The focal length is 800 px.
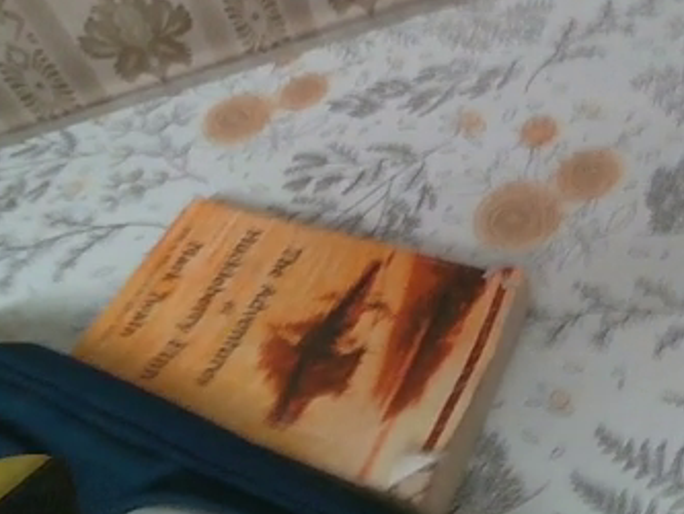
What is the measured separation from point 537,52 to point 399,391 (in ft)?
0.731

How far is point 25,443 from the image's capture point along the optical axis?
0.326 m

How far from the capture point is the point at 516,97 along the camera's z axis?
416 mm

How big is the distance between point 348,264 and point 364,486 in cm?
10.3

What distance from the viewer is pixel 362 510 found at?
0.274 meters

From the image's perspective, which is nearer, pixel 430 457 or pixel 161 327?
pixel 430 457

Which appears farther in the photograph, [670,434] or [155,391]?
[155,391]

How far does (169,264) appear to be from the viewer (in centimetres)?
38.5

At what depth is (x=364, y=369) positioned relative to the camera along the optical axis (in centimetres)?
32.1

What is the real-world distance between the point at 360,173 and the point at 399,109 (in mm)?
48

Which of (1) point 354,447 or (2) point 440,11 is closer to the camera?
(1) point 354,447

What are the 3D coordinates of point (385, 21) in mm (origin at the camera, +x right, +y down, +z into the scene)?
(27, -145, 488)

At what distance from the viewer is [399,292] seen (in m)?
0.341

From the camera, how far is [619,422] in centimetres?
30.2

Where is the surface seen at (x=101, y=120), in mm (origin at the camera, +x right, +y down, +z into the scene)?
(-142, -83, 499)

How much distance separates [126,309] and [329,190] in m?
0.112

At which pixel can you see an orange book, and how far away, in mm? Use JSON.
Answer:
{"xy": [311, 327], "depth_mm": 341}

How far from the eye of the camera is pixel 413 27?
47.2cm
